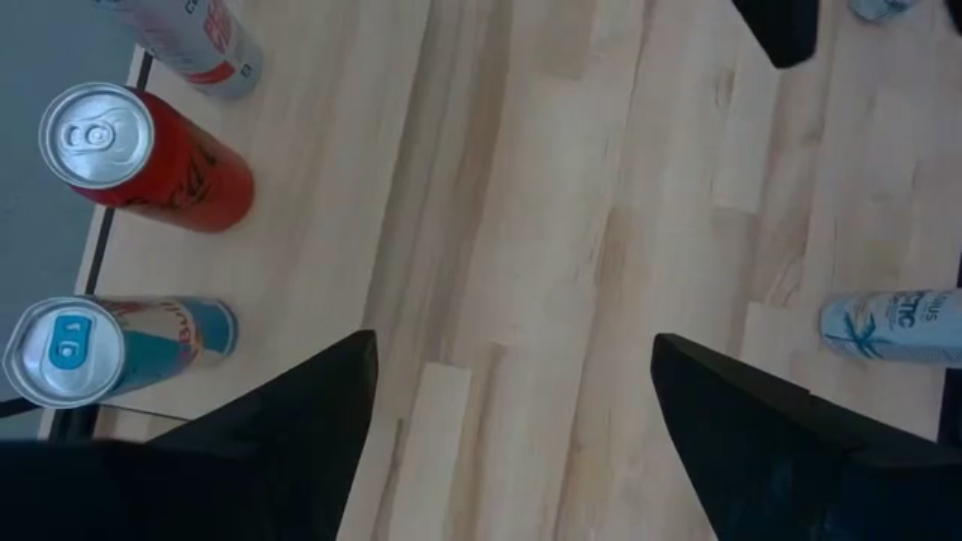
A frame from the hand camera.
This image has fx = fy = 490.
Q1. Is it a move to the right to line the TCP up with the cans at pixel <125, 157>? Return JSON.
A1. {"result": false}

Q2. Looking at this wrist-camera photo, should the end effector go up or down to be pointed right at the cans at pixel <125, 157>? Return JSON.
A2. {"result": "up"}

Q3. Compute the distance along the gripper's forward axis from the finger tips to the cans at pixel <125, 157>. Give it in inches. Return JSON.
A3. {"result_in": 6}

